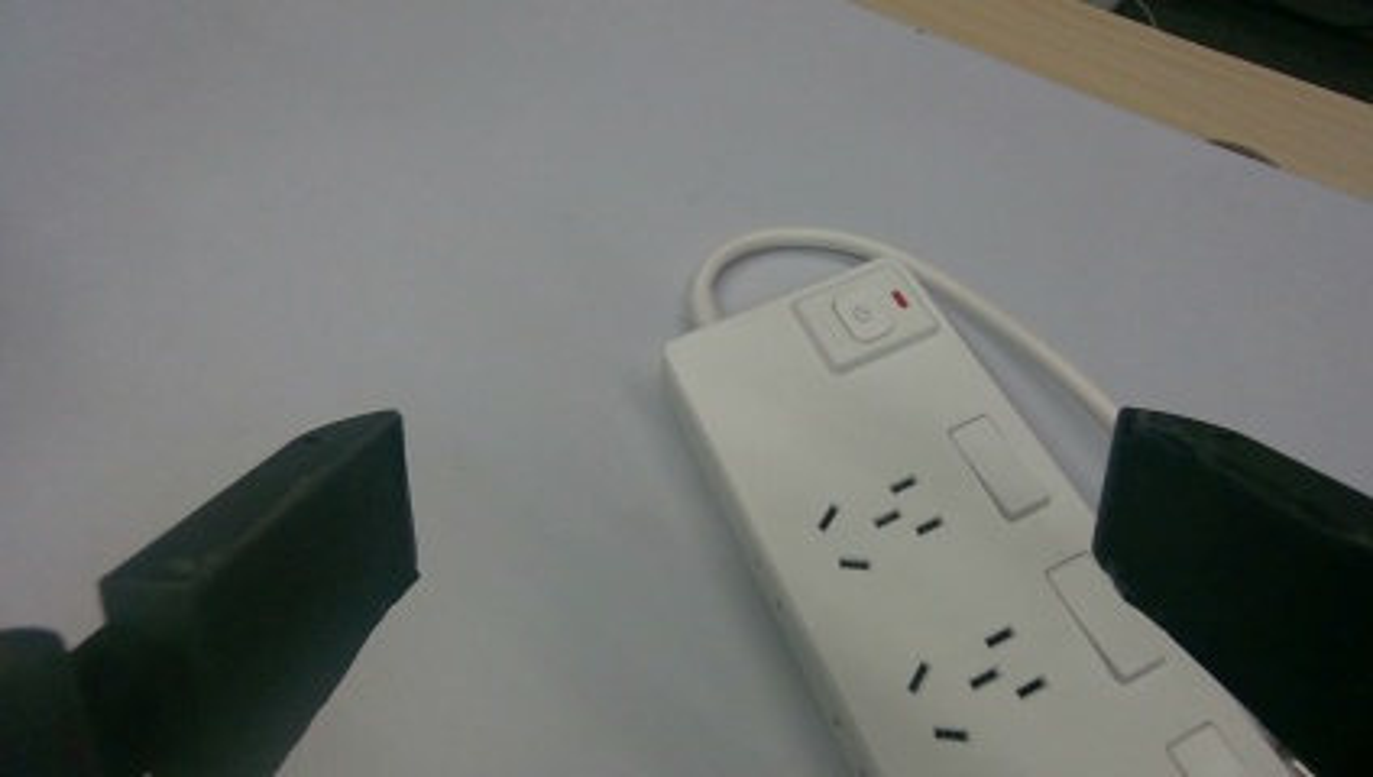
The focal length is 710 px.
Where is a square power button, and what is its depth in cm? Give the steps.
Position in the image: (866, 315)
Opposite edges: (813, 339), (914, 295)
Size in the image = sqrt((914 - 813)^2 + (339 - 295)^2) = 110 px
Actual size ≈ 3.5 cm
Depth = focal length * actual size / size in the image = 710 * 3.5 / 110 = 22.6 cm
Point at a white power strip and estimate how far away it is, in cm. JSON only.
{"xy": [989, 671], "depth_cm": 16.7}
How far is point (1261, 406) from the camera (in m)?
0.227
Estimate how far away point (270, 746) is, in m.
0.066
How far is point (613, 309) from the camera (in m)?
0.251
